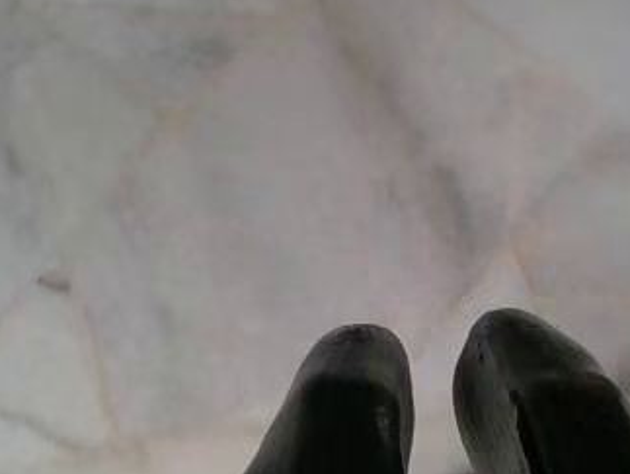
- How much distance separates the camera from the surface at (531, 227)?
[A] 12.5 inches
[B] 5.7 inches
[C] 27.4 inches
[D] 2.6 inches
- C
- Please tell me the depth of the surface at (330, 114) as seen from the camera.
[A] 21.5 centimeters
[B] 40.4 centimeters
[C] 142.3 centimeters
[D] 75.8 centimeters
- D
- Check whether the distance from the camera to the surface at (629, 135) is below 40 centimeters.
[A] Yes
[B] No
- B
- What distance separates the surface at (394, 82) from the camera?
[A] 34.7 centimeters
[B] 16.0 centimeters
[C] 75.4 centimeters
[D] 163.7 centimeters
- C
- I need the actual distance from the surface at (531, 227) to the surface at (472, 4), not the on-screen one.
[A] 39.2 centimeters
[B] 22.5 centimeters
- B
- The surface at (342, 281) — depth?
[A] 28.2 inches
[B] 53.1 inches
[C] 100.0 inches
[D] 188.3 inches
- A
